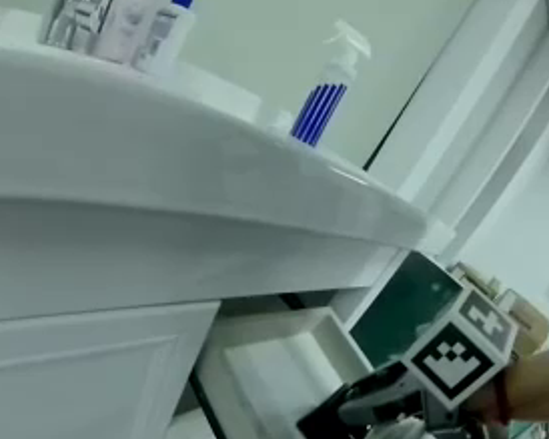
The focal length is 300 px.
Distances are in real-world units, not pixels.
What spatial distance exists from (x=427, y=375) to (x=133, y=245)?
24.2 centimetres

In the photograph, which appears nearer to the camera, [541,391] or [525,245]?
[541,391]

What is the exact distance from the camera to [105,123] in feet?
0.336

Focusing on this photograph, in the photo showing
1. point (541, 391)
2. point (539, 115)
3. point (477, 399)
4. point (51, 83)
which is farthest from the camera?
point (539, 115)

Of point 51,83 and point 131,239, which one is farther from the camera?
point 131,239

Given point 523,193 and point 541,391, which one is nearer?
point 541,391

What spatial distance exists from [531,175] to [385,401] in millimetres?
3975

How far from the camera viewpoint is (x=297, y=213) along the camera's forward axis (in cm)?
19.2

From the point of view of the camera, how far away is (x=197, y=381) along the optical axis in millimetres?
310

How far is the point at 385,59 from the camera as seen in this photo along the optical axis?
3.781 ft

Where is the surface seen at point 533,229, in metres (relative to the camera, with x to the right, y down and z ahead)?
(3.111, -0.061, 3.002)

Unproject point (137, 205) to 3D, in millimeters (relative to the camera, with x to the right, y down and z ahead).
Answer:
(-58, -8, 127)

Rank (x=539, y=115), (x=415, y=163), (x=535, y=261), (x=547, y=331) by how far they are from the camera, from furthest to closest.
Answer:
(x=535, y=261) → (x=539, y=115) → (x=547, y=331) → (x=415, y=163)

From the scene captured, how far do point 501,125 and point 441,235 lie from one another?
83.44 inches

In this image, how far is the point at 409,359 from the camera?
218 millimetres

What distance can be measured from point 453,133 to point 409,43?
1.591ft

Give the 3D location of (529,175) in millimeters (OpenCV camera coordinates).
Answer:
(2772, -652, 2804)

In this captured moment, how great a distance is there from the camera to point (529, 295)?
9.622 feet

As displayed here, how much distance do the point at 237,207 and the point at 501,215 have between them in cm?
387.3

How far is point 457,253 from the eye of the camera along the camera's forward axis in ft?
8.574

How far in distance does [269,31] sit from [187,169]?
873 millimetres

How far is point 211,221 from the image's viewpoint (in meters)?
0.201

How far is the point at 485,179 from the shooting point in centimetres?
192.2
